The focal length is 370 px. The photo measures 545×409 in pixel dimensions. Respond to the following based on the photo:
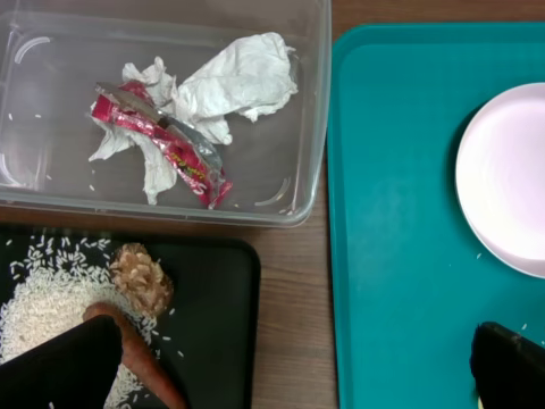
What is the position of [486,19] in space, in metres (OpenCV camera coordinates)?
(0.223, -0.193, 0.367)

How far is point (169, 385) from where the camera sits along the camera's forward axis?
1.077 feet

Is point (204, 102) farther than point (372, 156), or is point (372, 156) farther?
point (372, 156)

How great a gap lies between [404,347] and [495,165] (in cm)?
19.7

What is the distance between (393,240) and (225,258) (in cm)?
16.0

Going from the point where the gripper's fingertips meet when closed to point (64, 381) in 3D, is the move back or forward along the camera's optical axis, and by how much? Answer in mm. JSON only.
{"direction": "back", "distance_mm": 18}

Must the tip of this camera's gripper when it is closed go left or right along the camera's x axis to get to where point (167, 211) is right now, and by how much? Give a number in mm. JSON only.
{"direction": "left", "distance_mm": 101}

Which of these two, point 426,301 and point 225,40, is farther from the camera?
point 225,40

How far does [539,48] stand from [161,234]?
0.426 meters

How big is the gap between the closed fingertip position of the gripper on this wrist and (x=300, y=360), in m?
0.268

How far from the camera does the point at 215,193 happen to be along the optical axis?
335 millimetres

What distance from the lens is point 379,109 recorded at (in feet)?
1.182

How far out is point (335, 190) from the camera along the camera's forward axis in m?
0.347

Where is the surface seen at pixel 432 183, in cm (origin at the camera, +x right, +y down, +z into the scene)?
(15.6, -2.1, 35.1)

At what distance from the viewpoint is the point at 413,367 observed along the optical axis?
0.333m

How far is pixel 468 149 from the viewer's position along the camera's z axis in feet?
1.126

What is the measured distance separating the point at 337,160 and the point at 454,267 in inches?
5.97

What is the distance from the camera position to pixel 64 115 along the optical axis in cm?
36.6

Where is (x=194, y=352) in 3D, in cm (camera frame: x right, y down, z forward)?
(-7.1, 13.5, 34.1)

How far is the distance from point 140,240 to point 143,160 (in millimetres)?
75

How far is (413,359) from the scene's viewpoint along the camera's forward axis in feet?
1.094

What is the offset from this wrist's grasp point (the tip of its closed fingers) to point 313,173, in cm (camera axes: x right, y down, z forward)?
(2.3, -5.6, 16.2)

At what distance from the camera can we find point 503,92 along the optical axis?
13.43 inches

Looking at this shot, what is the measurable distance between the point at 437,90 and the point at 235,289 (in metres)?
0.279
